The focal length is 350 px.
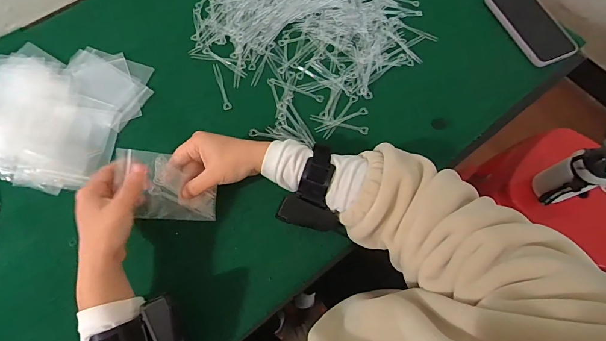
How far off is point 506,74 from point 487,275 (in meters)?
0.407

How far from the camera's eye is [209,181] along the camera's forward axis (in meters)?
0.410

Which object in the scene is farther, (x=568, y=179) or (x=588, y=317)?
(x=568, y=179)

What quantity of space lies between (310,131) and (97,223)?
0.294m

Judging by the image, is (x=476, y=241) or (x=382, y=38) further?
(x=382, y=38)

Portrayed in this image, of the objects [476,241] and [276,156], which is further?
[276,156]

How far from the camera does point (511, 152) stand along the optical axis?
88.2 centimetres

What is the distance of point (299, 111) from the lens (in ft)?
1.694

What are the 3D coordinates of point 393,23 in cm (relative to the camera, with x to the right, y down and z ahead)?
(14.7, -24.1, 57.3)

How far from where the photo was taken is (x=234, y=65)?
0.545 meters

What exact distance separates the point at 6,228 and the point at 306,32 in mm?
514

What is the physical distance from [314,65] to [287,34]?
7.6 centimetres

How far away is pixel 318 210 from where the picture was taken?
424 mm

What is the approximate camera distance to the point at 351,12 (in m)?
0.574

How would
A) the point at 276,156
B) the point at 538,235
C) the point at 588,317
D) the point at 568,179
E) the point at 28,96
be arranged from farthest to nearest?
the point at 568,179 > the point at 28,96 > the point at 276,156 > the point at 538,235 > the point at 588,317

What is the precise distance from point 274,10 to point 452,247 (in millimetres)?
458

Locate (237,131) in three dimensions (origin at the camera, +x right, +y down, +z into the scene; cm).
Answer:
(-9.6, -5.8, 50.5)

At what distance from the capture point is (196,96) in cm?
52.3

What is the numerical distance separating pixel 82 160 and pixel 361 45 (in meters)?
0.445

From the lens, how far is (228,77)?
53.8cm

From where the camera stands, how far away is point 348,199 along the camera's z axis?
0.408 metres

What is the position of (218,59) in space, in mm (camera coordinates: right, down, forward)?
(-134, -175, 547)

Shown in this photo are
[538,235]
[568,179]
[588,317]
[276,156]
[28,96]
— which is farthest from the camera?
[568,179]
